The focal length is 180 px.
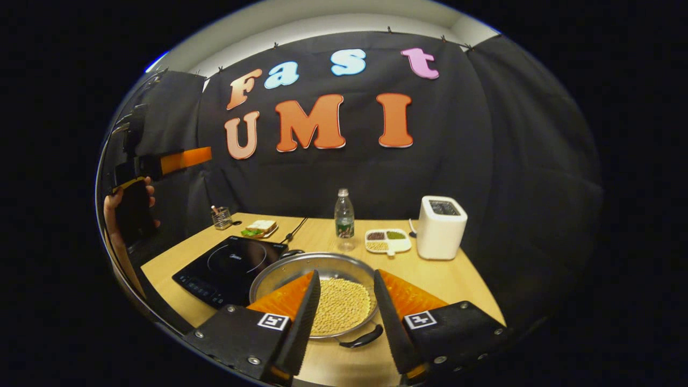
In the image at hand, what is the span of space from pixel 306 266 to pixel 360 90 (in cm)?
83.1

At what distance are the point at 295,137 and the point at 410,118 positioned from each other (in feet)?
1.772

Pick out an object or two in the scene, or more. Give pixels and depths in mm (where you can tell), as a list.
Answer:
- water bottle (344,218)
- sandwich (260,229)
- black induction cooktop (231,266)
- wooden table (456,279)
- steel pot (323,260): 456 mm
- small holder (222,218)

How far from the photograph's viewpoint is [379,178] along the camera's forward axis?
2.508 feet

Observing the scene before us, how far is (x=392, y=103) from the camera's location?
2.054ft

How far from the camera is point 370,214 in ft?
2.723

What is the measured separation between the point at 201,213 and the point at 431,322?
1.198m

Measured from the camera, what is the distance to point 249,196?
0.861 m

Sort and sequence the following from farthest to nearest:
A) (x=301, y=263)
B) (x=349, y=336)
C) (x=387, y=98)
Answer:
(x=387, y=98) → (x=301, y=263) → (x=349, y=336)

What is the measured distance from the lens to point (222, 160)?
0.804 meters

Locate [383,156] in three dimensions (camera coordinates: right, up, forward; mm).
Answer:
(191, 270, 728)

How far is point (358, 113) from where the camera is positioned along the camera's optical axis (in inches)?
26.63

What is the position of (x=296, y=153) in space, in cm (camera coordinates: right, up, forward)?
(-20.3, 30.6, 78.3)

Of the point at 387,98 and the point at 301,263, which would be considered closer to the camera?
the point at 301,263

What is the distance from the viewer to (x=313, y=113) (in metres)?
0.707

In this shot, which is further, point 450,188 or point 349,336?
point 450,188

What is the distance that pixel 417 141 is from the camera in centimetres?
67.0

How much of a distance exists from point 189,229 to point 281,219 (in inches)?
29.03
